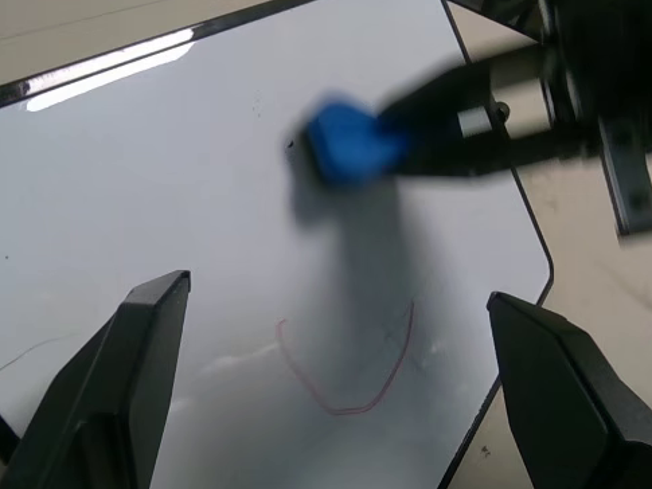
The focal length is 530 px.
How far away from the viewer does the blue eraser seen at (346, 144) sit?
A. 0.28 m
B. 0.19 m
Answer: B
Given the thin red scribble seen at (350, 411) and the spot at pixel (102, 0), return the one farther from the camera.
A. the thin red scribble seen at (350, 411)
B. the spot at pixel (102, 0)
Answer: B
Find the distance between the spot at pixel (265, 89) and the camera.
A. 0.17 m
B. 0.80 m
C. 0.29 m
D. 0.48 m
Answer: A
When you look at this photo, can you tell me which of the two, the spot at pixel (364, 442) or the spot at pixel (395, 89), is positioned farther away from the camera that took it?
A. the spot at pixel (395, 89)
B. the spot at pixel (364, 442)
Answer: A
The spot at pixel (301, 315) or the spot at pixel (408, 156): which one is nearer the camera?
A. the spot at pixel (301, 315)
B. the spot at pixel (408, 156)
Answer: A
